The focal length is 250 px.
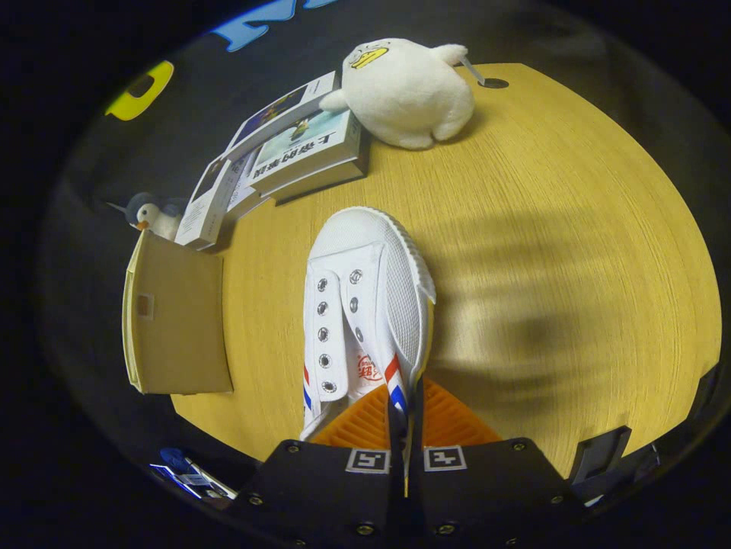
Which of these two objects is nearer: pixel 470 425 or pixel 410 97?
pixel 470 425

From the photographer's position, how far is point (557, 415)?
4.92 inches

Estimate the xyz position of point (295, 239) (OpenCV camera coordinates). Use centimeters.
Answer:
(-9.3, -5.3, 31.9)

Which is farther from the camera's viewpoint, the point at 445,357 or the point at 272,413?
the point at 272,413

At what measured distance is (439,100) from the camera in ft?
0.59

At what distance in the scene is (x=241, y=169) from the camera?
1.438 ft

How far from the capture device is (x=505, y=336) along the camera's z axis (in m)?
0.17

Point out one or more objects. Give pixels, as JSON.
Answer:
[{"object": "penguin toy", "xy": [153, 216]}, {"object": "box", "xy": [174, 324]}]

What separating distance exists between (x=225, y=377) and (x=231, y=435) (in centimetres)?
14.1

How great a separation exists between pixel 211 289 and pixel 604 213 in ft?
1.82

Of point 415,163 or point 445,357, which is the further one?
point 415,163

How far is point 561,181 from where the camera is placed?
0.576 feet

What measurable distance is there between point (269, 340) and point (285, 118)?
1.200 feet

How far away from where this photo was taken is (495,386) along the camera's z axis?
161mm

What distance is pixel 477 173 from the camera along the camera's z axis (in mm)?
222

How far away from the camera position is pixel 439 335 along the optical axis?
0.20 meters

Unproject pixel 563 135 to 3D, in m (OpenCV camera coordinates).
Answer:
(0.224, -0.201, 0.182)

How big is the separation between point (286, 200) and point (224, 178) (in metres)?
0.19
